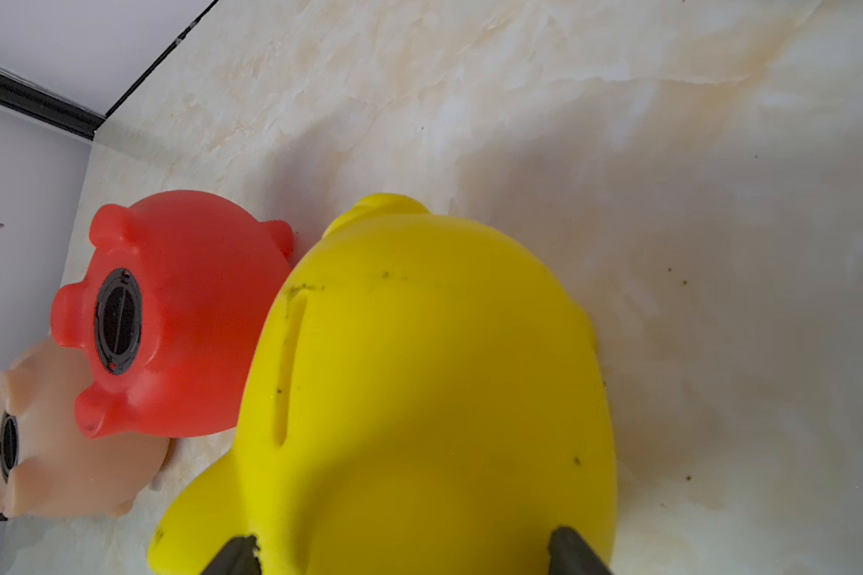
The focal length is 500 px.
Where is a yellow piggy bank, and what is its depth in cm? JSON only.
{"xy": [426, 446], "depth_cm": 9.5}
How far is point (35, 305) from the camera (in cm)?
70.2
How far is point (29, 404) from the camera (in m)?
0.290
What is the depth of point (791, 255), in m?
0.138
